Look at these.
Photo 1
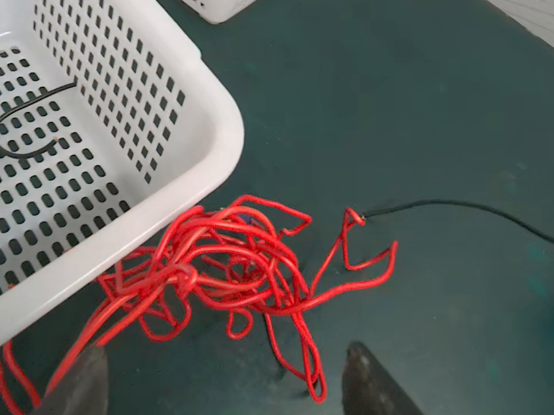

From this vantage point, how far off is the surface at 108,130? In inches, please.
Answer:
approximately 10.2 inches
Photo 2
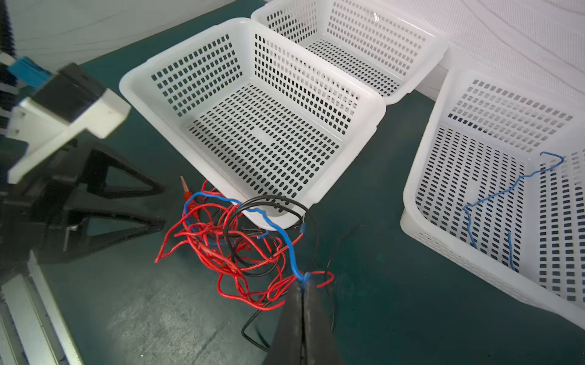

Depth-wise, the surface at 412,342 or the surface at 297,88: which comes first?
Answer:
the surface at 412,342
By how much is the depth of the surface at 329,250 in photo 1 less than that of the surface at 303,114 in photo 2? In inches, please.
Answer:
5.3 inches
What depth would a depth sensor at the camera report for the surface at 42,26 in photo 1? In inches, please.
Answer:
approximately 10.2 inches
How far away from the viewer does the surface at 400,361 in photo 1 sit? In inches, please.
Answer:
approximately 10.9 inches
